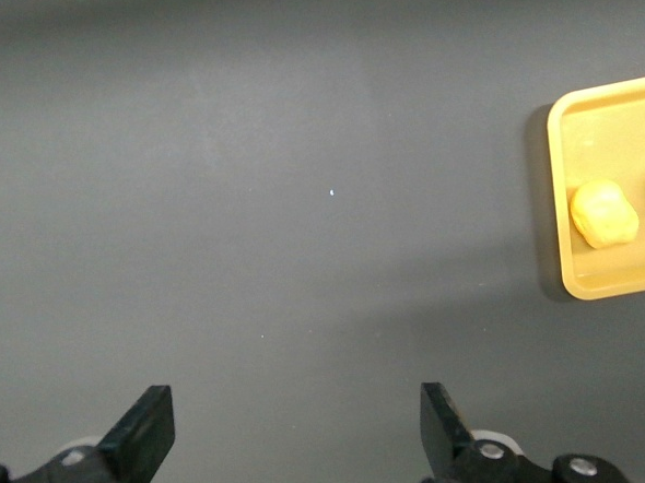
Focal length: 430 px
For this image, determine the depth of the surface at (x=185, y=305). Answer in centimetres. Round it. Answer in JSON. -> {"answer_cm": 58}
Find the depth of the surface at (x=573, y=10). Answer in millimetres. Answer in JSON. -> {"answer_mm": 519}
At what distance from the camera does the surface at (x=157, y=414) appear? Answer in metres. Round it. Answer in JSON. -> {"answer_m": 0.14}
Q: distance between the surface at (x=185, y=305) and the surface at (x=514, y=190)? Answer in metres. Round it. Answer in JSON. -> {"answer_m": 0.47}
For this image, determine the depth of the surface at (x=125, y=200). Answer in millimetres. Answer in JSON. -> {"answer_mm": 560}
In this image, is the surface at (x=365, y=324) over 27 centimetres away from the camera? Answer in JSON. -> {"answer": true}
